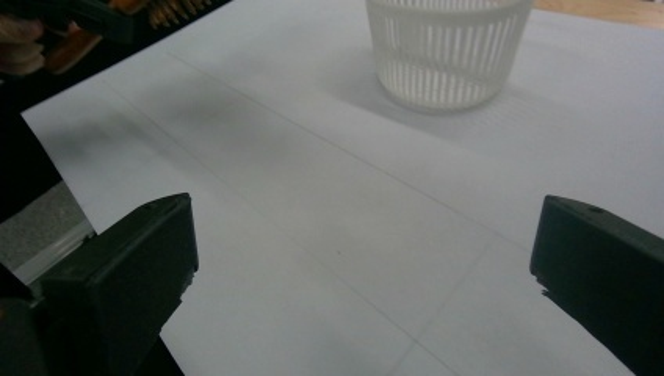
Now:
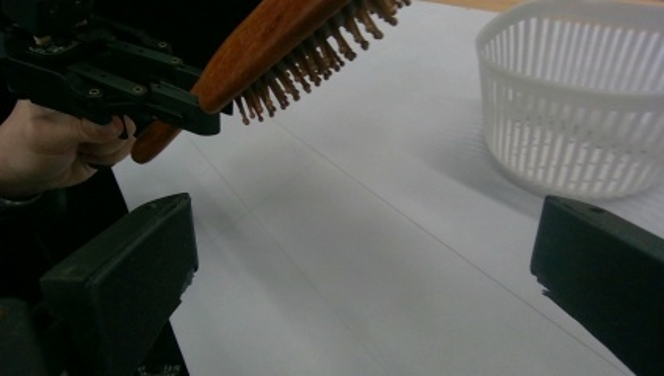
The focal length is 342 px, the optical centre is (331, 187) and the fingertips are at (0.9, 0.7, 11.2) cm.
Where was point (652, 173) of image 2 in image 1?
[491, 84]
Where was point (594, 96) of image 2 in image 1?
[454, 16]
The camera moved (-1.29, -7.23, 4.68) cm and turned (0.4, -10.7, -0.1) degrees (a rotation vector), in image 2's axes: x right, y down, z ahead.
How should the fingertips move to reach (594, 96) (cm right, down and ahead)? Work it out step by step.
In image 1: (454, 16)
Lens distortion: small
With the camera's turn undone = (454, 16) rotated by (-0.4, 10.7, 0.1) degrees = (532, 4)
Parallax in y = 4 − 96 = -92 px
Pixels from centre = 4 − 187 = -183 px
Depth = (focal length × move down − pixels from centre × move ahead) / parallax = (342 × (-7.23) − (-183) × 4.68) / (-92) = (-2472.66 − (-856.44)) / (-92) = -1616.22 / (-92) = 17.6 cm
Right of the camera = (x − centre x) × depth / focal length = (594 − 331) × 17.6 / 342 = 13.5 cm
Down from the camera = (y − centre y) × depth / focal length = (96 − 187) × 17.6 / 342 = -4.7 cm
From the fingertips = (right, down, depth) − fingertips = (13.5, -4.7, 17.6) − (0.9, 0.7, 11.2) = (12.6, -5.4, 6.4) cm
If I closed now, would that point be between the fingertips? no
